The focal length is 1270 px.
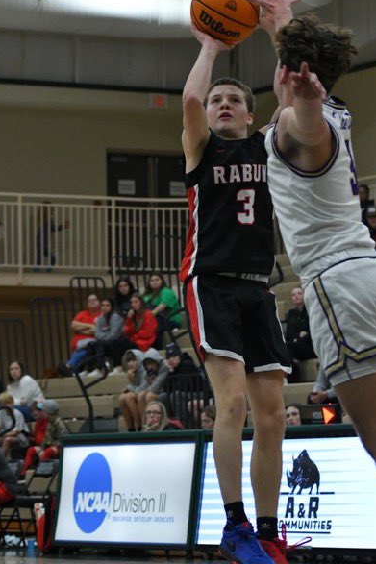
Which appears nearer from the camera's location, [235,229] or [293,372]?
[235,229]

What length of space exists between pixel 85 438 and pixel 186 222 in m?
12.8

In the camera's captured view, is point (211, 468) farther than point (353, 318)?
Yes

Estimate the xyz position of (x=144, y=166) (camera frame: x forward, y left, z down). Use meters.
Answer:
(25.13, 0.86, -2.29)

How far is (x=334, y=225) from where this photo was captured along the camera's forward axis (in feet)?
15.4

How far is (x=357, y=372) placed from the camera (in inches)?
176

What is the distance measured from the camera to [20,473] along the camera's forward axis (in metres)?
15.2

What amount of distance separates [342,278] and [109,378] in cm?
1372

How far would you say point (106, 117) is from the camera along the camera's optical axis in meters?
24.7

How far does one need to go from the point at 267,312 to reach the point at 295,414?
18.4ft

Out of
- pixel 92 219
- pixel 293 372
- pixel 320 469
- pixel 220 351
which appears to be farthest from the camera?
pixel 92 219

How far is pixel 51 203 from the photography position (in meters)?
23.4

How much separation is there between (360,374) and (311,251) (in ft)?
1.71

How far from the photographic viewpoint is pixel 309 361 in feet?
50.2

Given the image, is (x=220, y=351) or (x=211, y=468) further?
(x=211, y=468)

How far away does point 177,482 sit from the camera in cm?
995

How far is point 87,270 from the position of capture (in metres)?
22.0

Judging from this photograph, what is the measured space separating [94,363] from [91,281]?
126 inches

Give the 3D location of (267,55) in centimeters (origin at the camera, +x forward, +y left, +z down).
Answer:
(2354, -148, -422)

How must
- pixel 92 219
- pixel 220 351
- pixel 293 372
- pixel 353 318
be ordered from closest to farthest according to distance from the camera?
pixel 353 318, pixel 220 351, pixel 293 372, pixel 92 219

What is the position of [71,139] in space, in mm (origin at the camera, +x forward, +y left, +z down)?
(24508, 2251, -2754)

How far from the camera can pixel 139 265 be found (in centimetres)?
2217

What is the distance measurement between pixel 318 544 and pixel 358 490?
1.64 feet
